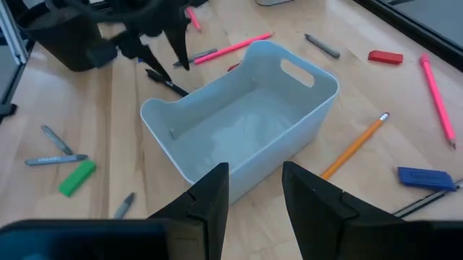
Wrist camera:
> How much more forward travel do the fingers need to be level with the green eraser at (71,183)? No need to be exact.
That'd be 157 millimetres.
> What is the remaining forward travel for the fingers to reach the orange pencil at (356,145)? No need to be exact.
169 millimetres more.
> Is the green eraser at (71,183) left or right of the gripper, and by how much? No need to be exact.
217 millimetres left, approximately.
> Is the gripper to the left of the orange pencil at (356,145) in the image?
Yes
